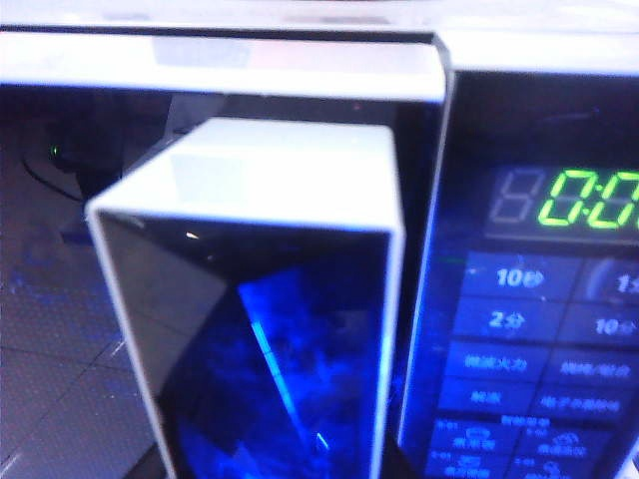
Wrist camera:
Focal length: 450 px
(1) Taking depth into account, what's the distance between the green display near (588, 201) and pixel (294, 432)?
Solution: ~8.4 centimetres
(2) Depth estimate for the green display near (588, 201), please.
Solution: Depth: 10.5 centimetres.
(3) Can you measure pixel (469, 218) to pixel (562, 145)?
Solution: I'd say 2.5 centimetres.
